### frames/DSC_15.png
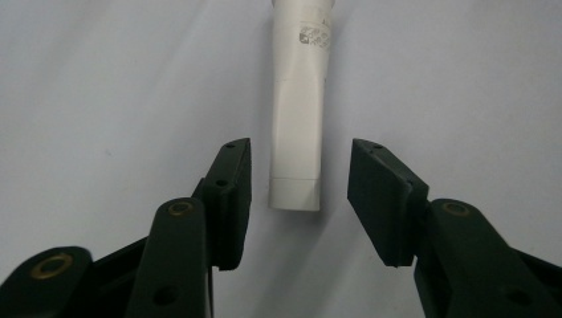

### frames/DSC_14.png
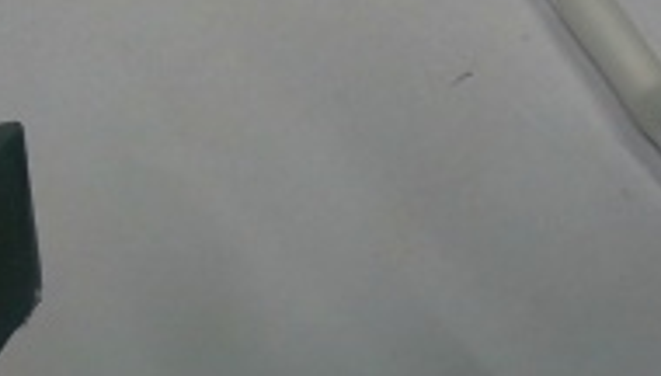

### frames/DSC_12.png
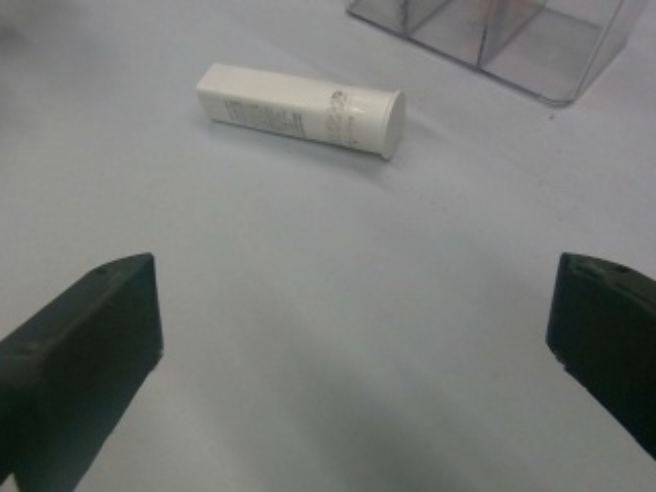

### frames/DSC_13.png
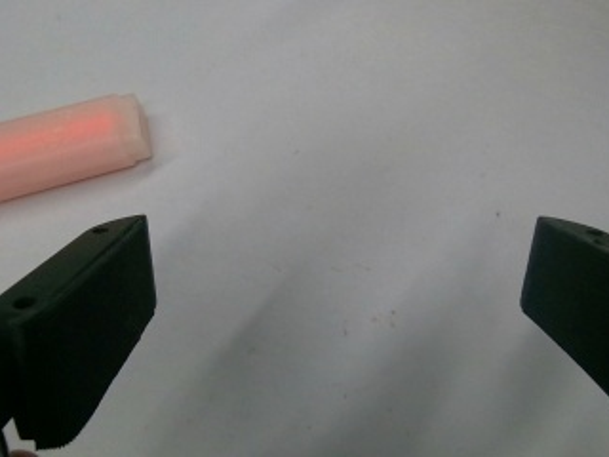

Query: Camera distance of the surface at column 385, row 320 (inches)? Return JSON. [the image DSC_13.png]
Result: {"result_in": 4.9}
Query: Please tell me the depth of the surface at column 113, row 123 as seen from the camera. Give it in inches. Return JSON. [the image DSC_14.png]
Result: {"result_in": 6.7}
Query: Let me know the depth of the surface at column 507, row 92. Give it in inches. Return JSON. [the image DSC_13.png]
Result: {"result_in": 6.1}
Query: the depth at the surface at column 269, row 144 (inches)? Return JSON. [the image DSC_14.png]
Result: {"result_in": 6.5}
